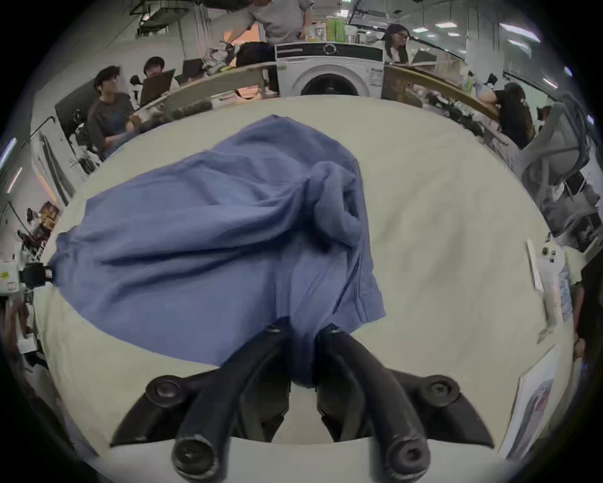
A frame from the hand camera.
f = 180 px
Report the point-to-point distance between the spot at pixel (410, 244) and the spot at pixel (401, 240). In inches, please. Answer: about 0.4 inches
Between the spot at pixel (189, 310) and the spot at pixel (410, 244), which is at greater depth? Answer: the spot at pixel (410, 244)
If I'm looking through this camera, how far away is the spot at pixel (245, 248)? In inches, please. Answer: about 5.1 inches
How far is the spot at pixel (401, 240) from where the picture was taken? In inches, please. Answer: about 5.5 inches
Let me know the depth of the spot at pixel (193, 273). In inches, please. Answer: about 4.8 inches
